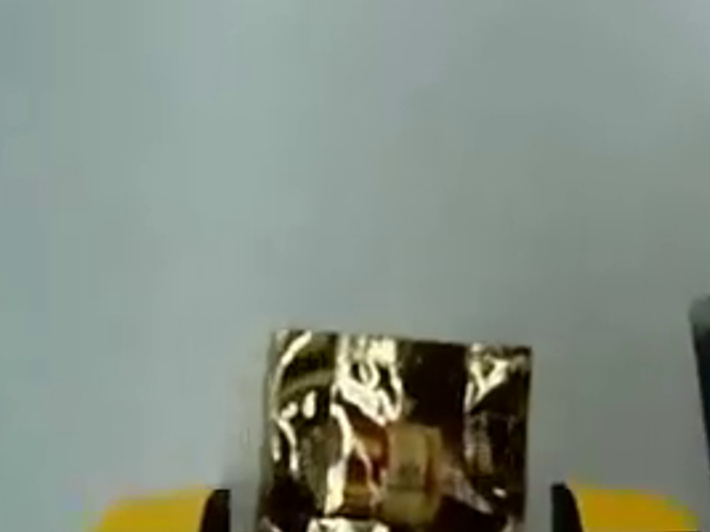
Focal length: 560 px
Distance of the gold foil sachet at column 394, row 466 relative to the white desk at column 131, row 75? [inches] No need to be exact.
That's roughly 5 inches.

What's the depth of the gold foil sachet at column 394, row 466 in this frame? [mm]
Looks like 122 millimetres.

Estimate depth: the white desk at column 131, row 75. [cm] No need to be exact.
Around 16 centimetres.

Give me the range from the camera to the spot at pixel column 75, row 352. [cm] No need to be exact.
Around 14 centimetres.

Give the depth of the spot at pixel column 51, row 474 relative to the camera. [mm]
It's about 132 millimetres away.

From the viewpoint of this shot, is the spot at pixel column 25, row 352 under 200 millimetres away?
Yes

